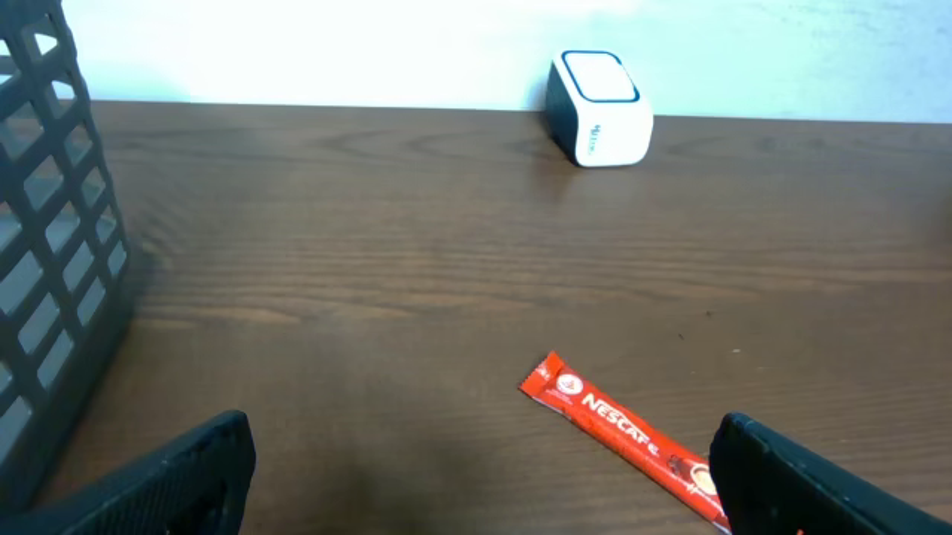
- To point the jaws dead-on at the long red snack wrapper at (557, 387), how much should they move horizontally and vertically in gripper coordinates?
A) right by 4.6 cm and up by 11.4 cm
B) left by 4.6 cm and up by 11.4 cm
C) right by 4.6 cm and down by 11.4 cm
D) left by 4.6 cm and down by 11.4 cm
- C
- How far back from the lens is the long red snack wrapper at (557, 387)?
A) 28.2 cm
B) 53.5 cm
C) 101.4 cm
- A
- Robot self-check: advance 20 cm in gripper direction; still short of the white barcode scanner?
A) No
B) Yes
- B
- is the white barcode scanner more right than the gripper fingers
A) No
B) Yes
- B
